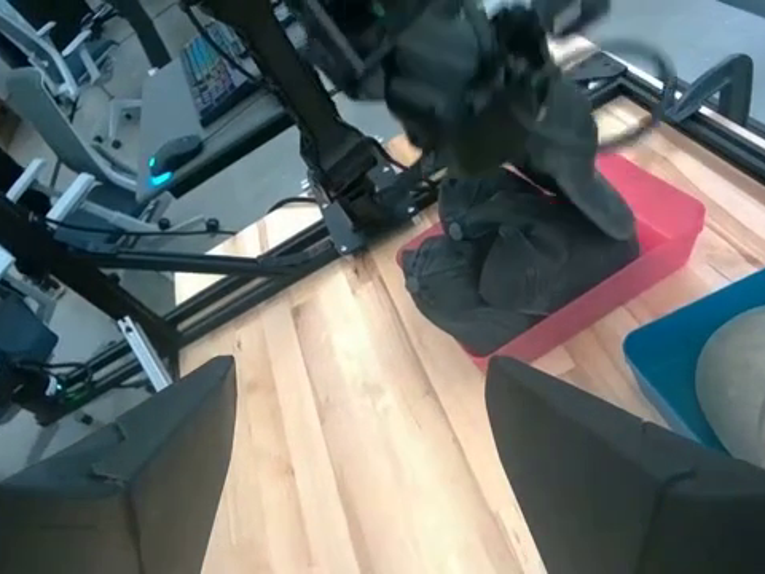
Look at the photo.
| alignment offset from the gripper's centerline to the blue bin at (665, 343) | right: 289 mm, down: 141 mm |
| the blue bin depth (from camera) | 440 mm |
